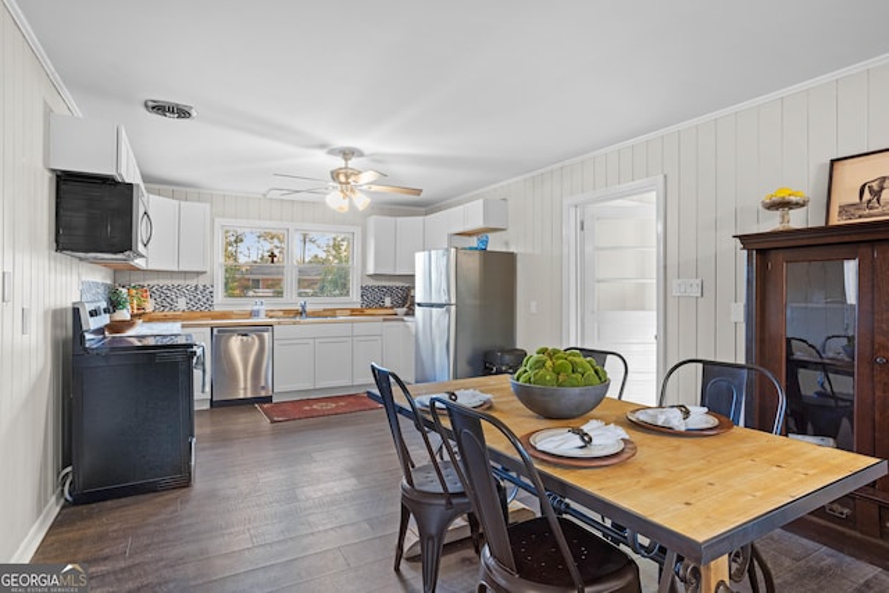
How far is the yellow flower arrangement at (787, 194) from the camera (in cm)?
259.0
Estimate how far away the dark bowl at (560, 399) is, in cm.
169.7
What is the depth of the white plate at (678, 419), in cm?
166.3
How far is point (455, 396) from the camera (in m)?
2.00
